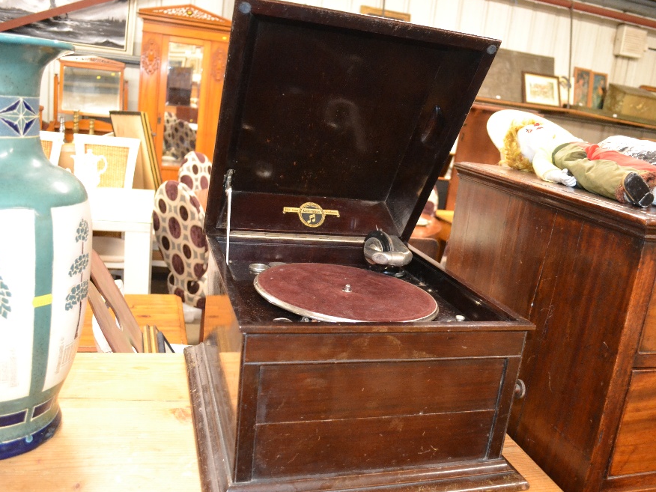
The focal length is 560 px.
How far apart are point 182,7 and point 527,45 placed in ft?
11.5

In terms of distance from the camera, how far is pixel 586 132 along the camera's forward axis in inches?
247

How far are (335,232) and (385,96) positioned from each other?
37cm

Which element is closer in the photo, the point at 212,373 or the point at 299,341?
the point at 299,341

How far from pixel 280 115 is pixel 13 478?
2.83 ft

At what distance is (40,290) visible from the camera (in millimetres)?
798

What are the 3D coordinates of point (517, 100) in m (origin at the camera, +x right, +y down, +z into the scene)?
(1.88, -1.45, 5.52)

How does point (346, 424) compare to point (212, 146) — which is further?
point (212, 146)

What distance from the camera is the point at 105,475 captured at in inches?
35.6

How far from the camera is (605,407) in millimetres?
1039

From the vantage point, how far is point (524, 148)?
1566 millimetres

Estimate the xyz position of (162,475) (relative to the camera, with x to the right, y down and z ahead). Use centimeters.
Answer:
(-27, 38, 92)

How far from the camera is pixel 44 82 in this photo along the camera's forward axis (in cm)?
517

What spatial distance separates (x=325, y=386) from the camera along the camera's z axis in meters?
0.88

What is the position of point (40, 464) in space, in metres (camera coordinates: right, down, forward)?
(-0.46, 0.35, 0.91)

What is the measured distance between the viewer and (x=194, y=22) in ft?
15.8

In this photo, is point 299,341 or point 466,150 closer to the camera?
point 299,341

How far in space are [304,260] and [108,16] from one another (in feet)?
15.3

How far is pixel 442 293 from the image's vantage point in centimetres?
127

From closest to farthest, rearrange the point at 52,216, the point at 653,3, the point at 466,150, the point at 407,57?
the point at 52,216 < the point at 407,57 < the point at 466,150 < the point at 653,3

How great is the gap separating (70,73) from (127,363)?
4280mm

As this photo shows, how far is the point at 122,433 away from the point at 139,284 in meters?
2.22

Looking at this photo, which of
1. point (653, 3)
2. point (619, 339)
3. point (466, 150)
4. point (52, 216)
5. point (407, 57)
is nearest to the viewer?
point (52, 216)
